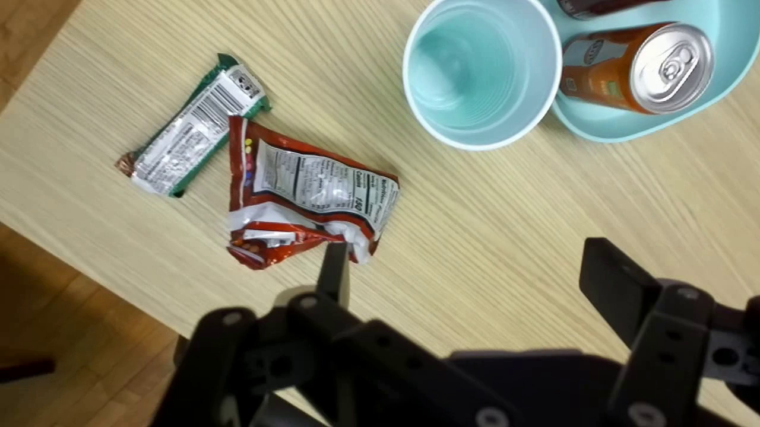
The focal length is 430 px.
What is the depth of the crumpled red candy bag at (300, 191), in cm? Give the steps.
Real size ≈ 9.9 cm
Opposite edges: (272, 266), (317, 147)
Size in pixels = √((317 − 272)² + (266 − 147)²) = 127 px
Distance from the camera = focal length × real size ÷ size in pixels = 430 × 9.9 ÷ 127 = 33.5 cm
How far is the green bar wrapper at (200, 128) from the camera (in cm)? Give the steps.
Real size ≈ 12.7 cm
Opposite edges: (145, 190), (251, 72)
Size in pixels = √((251 − 145)² + (190 − 72)²) = 159 px
Distance from the camera = focal length × real size ÷ size in pixels = 430 × 12.7 ÷ 159 = 34.3 cm
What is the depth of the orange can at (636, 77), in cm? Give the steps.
Real size ≈ 5.3 cm
Opposite edges: (636, 28), (636, 112)
Size in pixels = 112 − 28 = 84 px
Distance from the camera = focal length × real size ÷ size in pixels = 430 × 5.3 ÷ 84 = 27.1 cm
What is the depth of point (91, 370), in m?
1.208
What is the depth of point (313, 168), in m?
0.335
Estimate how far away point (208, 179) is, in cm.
36.5
